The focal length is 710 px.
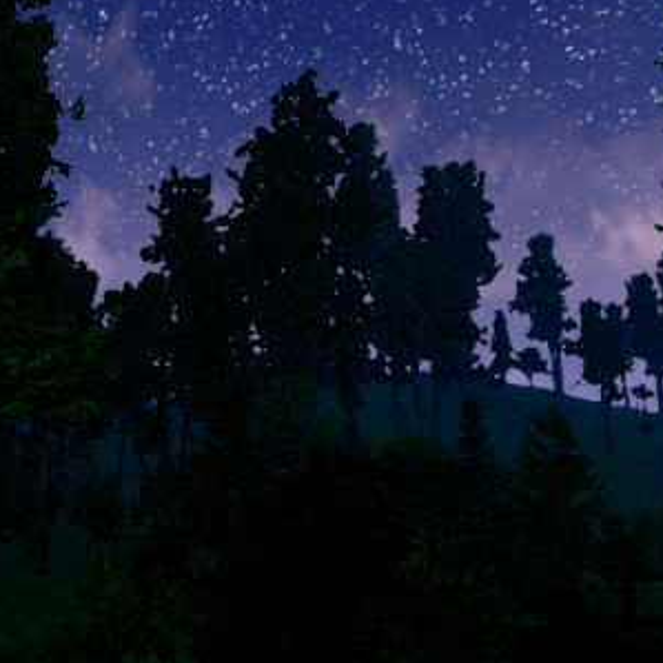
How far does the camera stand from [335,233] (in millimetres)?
77839

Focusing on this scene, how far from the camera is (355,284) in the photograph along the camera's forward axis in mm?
76394

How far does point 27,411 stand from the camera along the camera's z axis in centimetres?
1478

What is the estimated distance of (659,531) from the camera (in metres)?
79.1

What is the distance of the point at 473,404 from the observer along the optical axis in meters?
78.6

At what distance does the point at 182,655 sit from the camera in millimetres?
8039

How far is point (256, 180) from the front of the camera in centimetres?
7301

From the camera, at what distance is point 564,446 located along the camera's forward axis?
59.9 metres

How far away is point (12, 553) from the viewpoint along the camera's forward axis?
6886 centimetres
